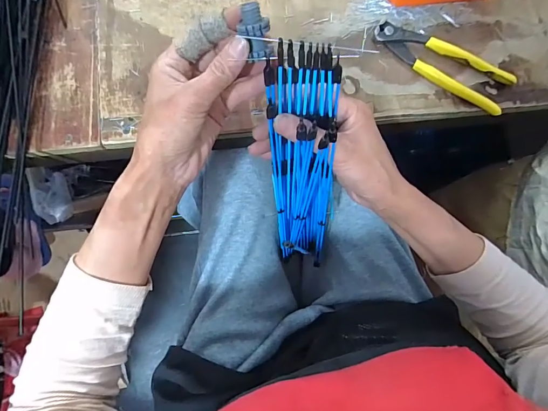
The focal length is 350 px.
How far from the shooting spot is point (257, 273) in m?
0.439

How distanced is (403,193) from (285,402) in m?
0.194

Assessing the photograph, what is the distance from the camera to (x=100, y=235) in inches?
11.13

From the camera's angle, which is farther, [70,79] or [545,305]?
[70,79]

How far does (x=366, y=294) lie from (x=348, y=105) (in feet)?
0.823

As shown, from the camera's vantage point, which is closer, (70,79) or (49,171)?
(70,79)

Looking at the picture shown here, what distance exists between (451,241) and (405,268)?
0.149 meters

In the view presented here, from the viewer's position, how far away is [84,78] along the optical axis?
1.269 feet

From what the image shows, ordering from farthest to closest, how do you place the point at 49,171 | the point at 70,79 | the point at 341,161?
the point at 49,171 > the point at 70,79 > the point at 341,161

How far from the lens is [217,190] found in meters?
0.437

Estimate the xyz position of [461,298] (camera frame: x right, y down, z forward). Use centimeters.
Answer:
(19.0, 9.4, 35.4)

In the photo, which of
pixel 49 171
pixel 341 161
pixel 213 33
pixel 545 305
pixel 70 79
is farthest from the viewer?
pixel 49 171

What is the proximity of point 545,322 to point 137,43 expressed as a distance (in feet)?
1.665

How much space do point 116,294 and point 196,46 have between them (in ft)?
0.706

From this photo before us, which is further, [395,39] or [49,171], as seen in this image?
[49,171]

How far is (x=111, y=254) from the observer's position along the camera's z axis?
282 millimetres

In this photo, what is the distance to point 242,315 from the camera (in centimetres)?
43.6

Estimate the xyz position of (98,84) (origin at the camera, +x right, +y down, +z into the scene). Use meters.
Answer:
(-0.194, -0.133, 0.385)

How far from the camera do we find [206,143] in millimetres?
299

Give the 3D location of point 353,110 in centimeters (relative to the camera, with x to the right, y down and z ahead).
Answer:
(6.7, -8.0, 29.6)

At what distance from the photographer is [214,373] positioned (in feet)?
1.356

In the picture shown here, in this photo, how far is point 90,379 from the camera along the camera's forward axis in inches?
11.93

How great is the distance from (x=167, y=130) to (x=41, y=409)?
0.250 m
